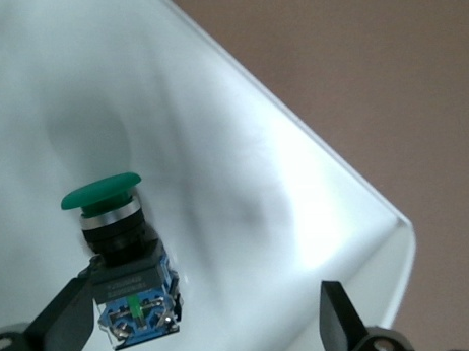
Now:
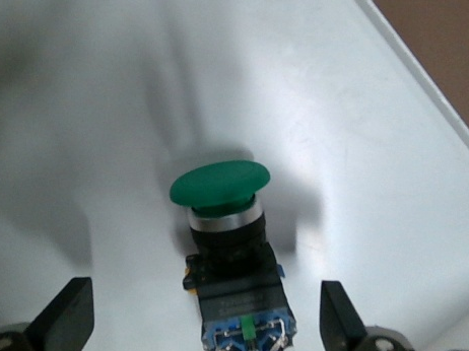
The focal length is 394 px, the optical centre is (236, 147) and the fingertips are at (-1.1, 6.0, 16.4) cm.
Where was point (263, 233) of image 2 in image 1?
[142, 225]
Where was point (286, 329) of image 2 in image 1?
[167, 305]
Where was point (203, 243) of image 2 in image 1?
[90, 240]
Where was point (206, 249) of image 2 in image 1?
[92, 244]
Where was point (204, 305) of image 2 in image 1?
[95, 290]
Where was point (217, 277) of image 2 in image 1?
[104, 267]
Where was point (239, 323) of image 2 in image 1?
[126, 303]
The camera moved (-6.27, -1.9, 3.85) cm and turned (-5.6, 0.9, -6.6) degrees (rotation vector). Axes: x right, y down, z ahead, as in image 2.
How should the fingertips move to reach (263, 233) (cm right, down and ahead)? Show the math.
Match in image 1: (142, 225)
Lens distortion: small
Without the rotation = (142, 225) rotated by (5.6, -0.9, 6.6) degrees = (131, 174)
Disparity in x = 131 − 263 = -132 px
Pixels from centre = 131 − 236 = -105 px
Depth = (focal length × move right − pixels from centre × move ahead) ÷ disparity = (394 × (-6.27) − (-105) × 3.85) ÷ (-132) = (-2470.38 − (-404.25)) ÷ (-132) = -2066.13 ÷ (-132) = 15.7 cm
Right of the camera = (x − centre x) × depth ÷ focal length = (263 − 236) × 15.7 ÷ 394 = 1.1 cm
Down from the camera = (y − centre y) × depth ÷ focal length = (233 − 147) × 15.7 ÷ 394 = 3.4 cm
From the fingertips = (right, down, depth) − fingertips = (1.1, 3.4, 15.7) − (-1.1, 6.0, 16.4) = (2.2, -2.6, -0.7) cm
Between the fingers? no
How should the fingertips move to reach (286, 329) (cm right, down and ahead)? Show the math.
Match in image 1: (167, 305)
Lens distortion: small
Without the rotation = (167, 305) rotated by (5.6, -0.9, 6.6) degrees = (148, 253)
Disparity in x = 148 − 286 = -138 px
Pixels from centre = 148 − 236 = -88 px
Depth = (focal length × move right − pixels from centre × move ahead) ÷ disparity = (394 × (-6.27) − (-88) × 3.85) ÷ (-138) = (-2470.38 − (-338.8)) ÷ (-138) = -2131.58 ÷ (-138) = 15.4 cm
Right of the camera = (x − centre x) × depth ÷ focal length = (286 − 236) × 15.4 ÷ 394 = 2.0 cm
Down from the camera = (y − centre y) × depth ÷ focal length = (329 − 147) × 15.4 ÷ 394 = 7.1 cm
From the fingertips = (right, down, depth) − fingertips = (2.0, 7.1, 15.4) − (-1.1, 6.0, 16.4) = (3.1, 1.1, -1.0) cm
Between the fingers? maybe
